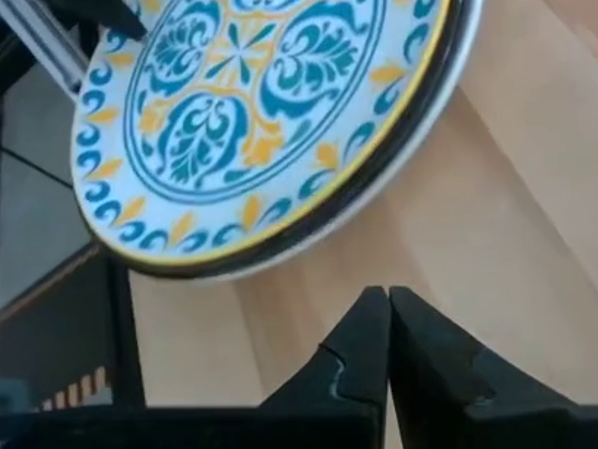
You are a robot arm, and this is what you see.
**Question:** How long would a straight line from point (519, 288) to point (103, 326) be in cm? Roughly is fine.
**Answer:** 21

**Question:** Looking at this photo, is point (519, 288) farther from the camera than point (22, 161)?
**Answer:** no

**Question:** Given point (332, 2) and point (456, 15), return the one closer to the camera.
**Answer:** point (456, 15)

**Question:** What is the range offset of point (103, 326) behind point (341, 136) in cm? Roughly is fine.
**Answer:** 9

